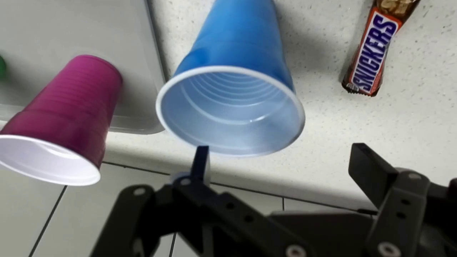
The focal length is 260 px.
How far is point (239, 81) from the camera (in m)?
0.224
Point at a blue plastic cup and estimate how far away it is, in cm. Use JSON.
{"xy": [229, 107], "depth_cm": 21.9}
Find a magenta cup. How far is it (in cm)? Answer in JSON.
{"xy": [53, 136], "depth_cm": 20.7}
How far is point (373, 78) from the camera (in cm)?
24.0
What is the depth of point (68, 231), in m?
0.419
